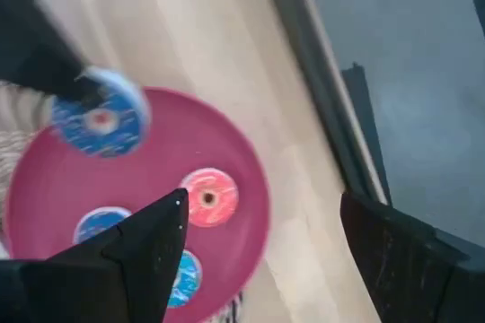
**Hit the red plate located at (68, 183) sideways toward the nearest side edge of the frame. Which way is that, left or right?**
Left

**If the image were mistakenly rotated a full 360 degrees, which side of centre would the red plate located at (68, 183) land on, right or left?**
Left

